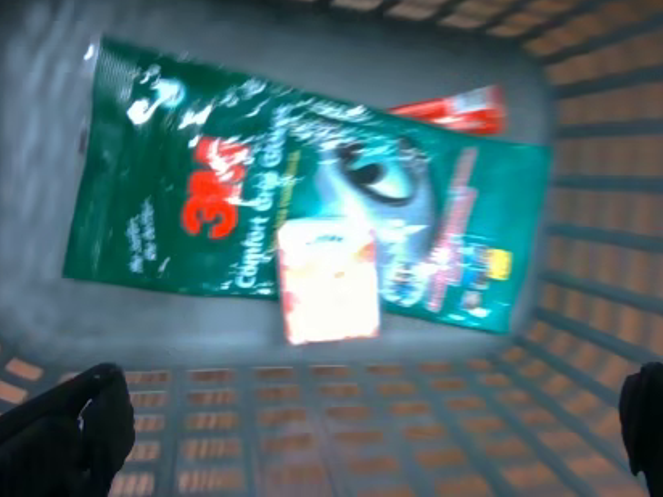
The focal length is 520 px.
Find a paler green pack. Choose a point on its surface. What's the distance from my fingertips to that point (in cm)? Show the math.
Where the fingertips would meet: at (379, 393), depth ≈ 9.5 cm
Paler green pack: at (227, 153), depth ≈ 30.7 cm
Ahead = object depth − fingertip depth = 30.7 − 9.5 = 21.2 cm
Right of the fingertips ≈ -9.1 cm
Down from the fingertips ≈ -6.6 cm
Total distance = √(ahead² + right² + down²) = √(21.2² + (-9.1)² + (-6.6)²) = 24.0 cm
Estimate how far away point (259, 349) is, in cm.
32.6
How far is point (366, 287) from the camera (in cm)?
33.4
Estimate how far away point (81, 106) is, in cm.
28.7
